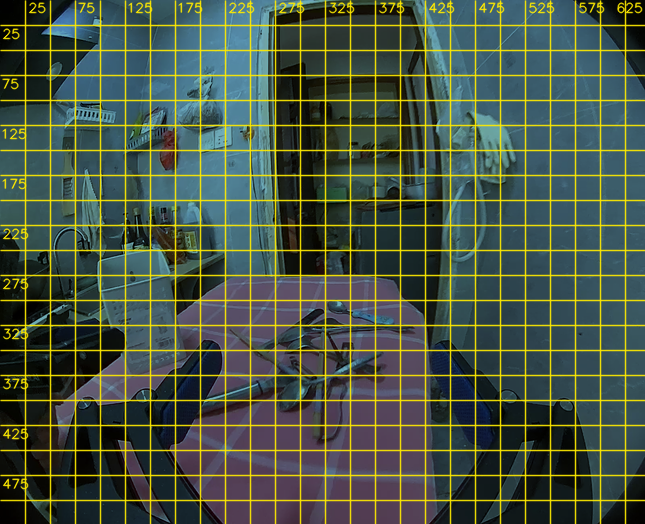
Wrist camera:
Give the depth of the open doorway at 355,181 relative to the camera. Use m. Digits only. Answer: 2.145
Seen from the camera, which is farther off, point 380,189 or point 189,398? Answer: point 380,189
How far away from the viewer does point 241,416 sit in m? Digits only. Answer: 0.228
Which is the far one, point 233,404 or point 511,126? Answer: point 511,126
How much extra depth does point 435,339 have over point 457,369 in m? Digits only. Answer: 0.948
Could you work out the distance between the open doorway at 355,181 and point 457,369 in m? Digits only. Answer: 2.245
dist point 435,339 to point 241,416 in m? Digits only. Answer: 1.014
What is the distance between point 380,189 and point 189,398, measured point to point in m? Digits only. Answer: 2.162
